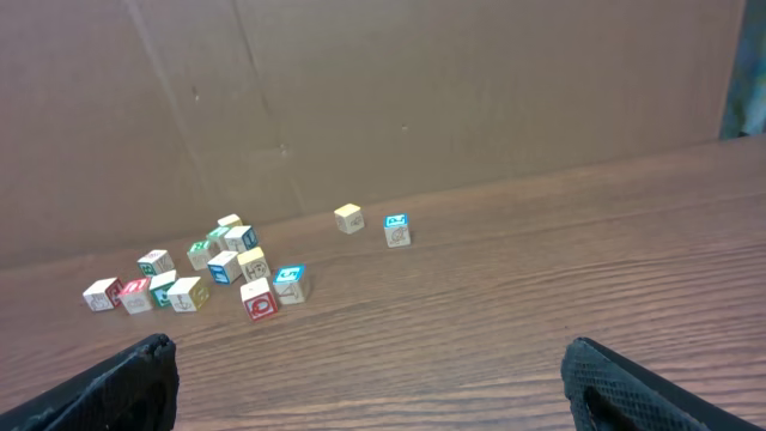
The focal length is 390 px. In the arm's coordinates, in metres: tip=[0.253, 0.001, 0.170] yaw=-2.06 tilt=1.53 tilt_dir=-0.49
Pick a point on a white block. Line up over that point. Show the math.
White block: pixel (350, 219)
Where the gripper would land: below the image
Gap right in the image ≈ -0.077 m
Gap up in the image ≈ 0.410 m
Image right, in the arm's axes = (cos(yaw), sin(yaw)) = (cos(-2.06), sin(-2.06)) = (-0.470, -0.883)
Image up, in the arm's axes = (-sin(yaw), cos(yaw)) = (0.883, -0.470)
Move = gap right × image right + gap up × image up = -0.077 × (-0.470, -0.883) + 0.410 × (0.883, -0.470) = (0.398, -0.125) m
New position = tip + move = (0.253, 0.001) + (0.398, -0.125) = (0.651, -0.124) m
Length of the move = √(0.398² + (-0.125)²) = 0.417 m
Lined up before moving (within 0.02 m)? 0.417 ≥ 0.02, so no
